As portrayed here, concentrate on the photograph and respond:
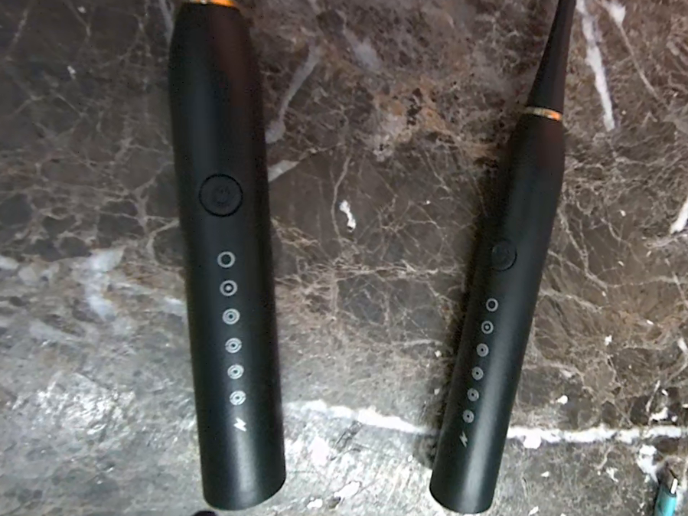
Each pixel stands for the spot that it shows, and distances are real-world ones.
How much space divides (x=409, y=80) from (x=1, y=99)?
0.112 meters

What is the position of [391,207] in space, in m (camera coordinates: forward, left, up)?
(0.181, -0.017, 0.016)

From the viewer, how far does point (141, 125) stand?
0.168 m

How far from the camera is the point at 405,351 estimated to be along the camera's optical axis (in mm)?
191

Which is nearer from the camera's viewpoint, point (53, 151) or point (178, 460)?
point (53, 151)

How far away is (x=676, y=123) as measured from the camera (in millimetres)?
189

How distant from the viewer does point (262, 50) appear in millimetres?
168

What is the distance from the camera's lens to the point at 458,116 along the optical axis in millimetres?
178

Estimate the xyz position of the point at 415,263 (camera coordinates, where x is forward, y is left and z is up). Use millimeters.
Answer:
(186, -26, -2)

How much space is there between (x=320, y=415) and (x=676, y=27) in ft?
0.652

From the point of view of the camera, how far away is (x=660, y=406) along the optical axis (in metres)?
0.213

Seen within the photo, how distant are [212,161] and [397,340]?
8.5 centimetres

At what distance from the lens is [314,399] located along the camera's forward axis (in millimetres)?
190

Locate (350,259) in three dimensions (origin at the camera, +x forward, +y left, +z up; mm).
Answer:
(183, -4, 0)

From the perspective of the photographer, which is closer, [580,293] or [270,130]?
[270,130]

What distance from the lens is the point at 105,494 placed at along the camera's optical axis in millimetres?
187

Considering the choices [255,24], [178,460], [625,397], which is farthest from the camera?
[625,397]

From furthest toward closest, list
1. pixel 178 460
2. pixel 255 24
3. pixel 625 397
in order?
pixel 625 397
pixel 178 460
pixel 255 24

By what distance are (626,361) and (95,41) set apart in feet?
0.716

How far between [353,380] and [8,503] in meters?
0.103

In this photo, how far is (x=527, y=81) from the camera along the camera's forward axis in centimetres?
17.8

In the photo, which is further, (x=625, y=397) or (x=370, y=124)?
(x=625, y=397)

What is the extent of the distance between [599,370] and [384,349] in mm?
96
